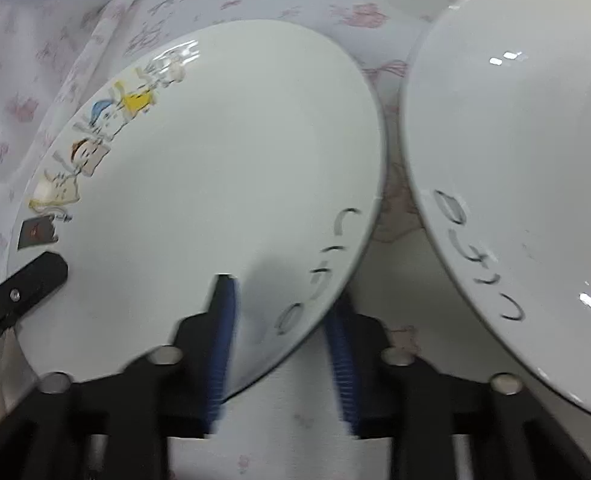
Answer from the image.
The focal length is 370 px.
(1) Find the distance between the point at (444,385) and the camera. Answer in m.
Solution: 0.071 m
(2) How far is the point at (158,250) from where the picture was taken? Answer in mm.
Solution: 168 mm
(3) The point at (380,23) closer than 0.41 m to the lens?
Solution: yes
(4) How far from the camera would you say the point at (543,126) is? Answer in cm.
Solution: 11.6 cm
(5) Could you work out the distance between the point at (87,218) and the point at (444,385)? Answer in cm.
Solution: 19.6 cm
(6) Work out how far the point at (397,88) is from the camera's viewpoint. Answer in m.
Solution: 0.160 m
